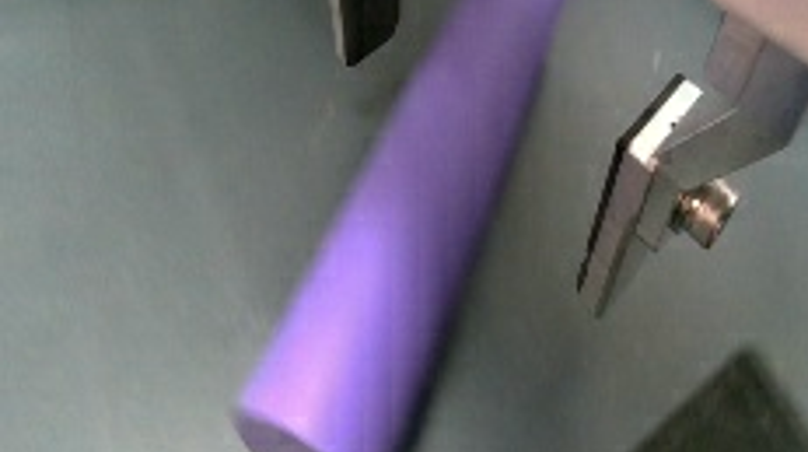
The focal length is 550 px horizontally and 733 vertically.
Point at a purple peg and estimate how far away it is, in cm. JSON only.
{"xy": [327, 411], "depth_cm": 10.6}
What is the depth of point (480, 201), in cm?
14.1
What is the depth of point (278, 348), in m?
0.11
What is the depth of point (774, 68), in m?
0.09
